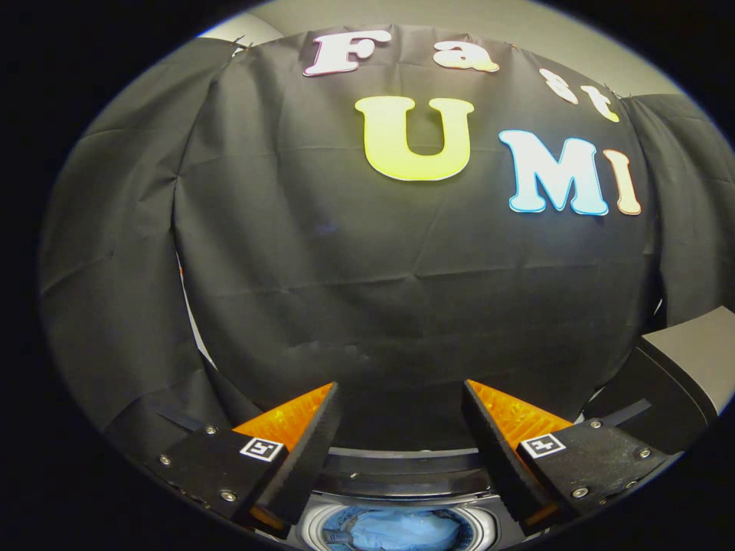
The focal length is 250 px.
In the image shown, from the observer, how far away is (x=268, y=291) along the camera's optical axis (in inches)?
22.11

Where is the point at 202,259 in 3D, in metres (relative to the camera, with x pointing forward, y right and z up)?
(0.516, -0.407, 0.048)

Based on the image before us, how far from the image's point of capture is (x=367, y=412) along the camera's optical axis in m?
0.595

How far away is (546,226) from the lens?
1.737ft

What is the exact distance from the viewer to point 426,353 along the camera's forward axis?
58.2 centimetres

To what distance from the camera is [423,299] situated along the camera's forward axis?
22.65 inches

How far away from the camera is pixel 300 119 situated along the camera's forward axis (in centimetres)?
50.3

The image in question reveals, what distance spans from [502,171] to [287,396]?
0.882 m

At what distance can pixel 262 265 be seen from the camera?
0.553m

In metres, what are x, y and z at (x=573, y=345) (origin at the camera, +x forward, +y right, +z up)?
(0.550, 0.624, -0.246)

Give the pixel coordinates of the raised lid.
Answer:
(663, 383)

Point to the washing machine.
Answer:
(399, 477)

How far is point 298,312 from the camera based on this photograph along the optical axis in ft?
1.881

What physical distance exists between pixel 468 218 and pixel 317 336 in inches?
19.17

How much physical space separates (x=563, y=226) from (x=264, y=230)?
770mm

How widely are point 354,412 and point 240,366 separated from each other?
0.342 m

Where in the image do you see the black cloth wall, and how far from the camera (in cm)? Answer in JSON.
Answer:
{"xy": [399, 291], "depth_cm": 57.5}
